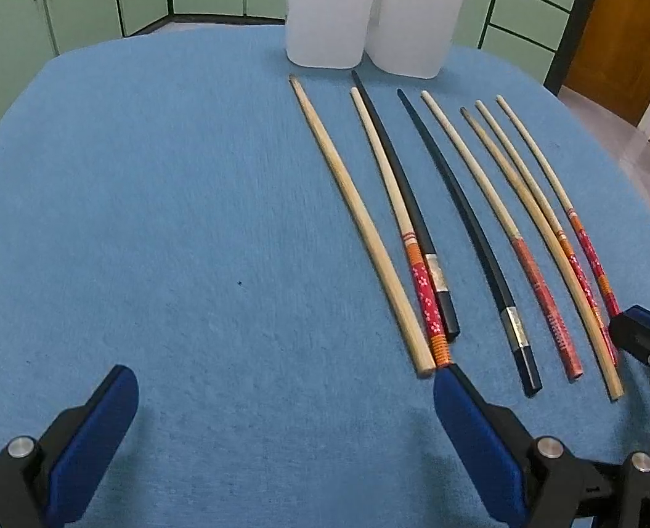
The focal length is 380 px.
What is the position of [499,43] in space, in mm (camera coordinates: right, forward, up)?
(867, 1455, 1047)

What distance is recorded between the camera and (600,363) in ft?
0.495

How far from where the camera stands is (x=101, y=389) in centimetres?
8.9

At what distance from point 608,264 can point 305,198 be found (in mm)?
200

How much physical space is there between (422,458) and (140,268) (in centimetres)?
14.0

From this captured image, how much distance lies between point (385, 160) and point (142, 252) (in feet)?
0.465

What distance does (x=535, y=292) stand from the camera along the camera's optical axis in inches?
6.78

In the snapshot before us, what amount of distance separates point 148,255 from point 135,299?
24mm

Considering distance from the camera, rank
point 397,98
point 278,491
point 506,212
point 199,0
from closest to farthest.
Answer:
point 278,491 < point 506,212 < point 397,98 < point 199,0

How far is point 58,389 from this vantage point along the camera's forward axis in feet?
0.376

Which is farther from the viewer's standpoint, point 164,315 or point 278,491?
point 164,315

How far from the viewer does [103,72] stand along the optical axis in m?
0.270

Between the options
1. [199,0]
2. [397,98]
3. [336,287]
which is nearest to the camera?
[336,287]

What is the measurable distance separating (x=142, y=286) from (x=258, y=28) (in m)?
0.329

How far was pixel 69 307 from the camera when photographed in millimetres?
137

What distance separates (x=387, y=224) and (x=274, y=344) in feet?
0.279

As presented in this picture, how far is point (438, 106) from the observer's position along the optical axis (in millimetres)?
278

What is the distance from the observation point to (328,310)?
0.505 feet

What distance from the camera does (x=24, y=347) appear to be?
12.1 centimetres

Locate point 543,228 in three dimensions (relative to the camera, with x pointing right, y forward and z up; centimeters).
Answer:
(13.2, 20.1, 2.2)

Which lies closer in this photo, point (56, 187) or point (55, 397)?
point (55, 397)

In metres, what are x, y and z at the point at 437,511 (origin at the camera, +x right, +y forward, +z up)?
(0.042, 0.109, -0.086)
